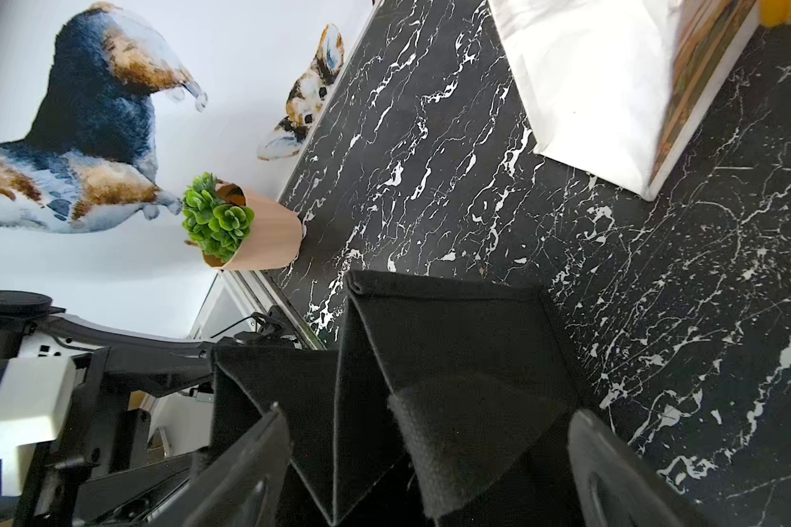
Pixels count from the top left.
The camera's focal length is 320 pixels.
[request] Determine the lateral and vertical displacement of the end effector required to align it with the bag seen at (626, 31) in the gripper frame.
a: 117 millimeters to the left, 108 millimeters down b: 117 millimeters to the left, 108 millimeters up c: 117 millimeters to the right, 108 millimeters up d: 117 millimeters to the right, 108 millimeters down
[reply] c
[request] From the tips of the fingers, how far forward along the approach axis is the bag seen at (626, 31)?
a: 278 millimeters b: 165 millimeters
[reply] b
